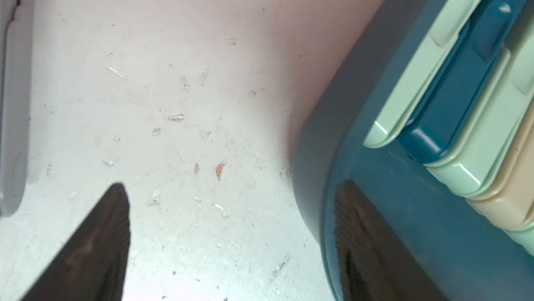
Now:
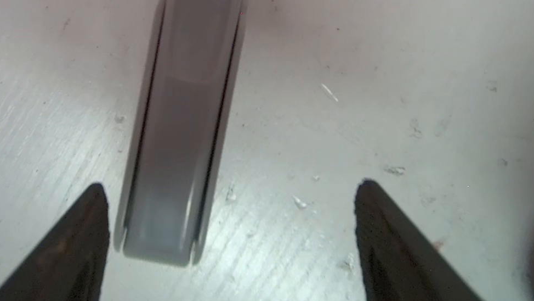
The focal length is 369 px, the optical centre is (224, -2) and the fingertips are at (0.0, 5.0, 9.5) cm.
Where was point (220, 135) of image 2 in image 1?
[11, 111]
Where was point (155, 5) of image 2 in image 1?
out of view
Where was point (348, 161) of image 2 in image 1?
[139, 120]
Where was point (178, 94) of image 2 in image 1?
out of view
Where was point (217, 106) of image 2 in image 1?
[0, 85]
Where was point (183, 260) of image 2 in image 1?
out of view
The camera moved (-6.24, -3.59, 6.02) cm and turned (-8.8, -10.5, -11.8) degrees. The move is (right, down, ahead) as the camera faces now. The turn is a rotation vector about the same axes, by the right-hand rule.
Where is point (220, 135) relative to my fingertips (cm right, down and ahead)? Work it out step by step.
In image 1: (11, 111)
Lens distortion: small
Without the rotation = (11, 111) rotated by (8.8, 10.5, 11.8) degrees = (86, 11)
Shift in x = 86 − 220 = -134 px
Pixels from centre = 86 − 224 = -138 px
Depth = (focal length × move right − pixels from centre × move ahead) ÷ shift = (369 × (-6.24) − (-138) × 6.02) ÷ (-134) = (-2302.56 − (-830.76)) ÷ (-134) = -1471.8 ÷ (-134) = 11.0 cm
Right of the camera ≈ -0.1 cm
Down from the camera ≈ 3.8 cm
Offset = (right, down, depth) − fingertips = (-0.1, 3.8, 11.0) − (0.0, 5.0, 9.5) = (-0.1, -1.2, 1.5) cm
If I closed now, would that point be between the fingertips? no
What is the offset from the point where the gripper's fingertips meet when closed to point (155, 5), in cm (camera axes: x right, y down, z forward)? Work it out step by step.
In image 1: out of view, so can't triangulate
Depth by eye ≈ 13.2 cm
Right of the camera = (x − centre x) × depth ÷ focal length = (155 − 224) × 13.2 ÷ 369 = -2.5 cm
Down from the camera = (y − centre y) × depth ÷ focal length = (5 − (-2)) × 13.2 ÷ 369 = 0.3 cm
Offset = (right, down, depth) − fingertips = (-2.5, 0.3, 13.2) − (0.0, 5.0, 9.5) = (-2.5, -4.7, 3.7) cm
If I closed now, would that point be between the fingertips? no
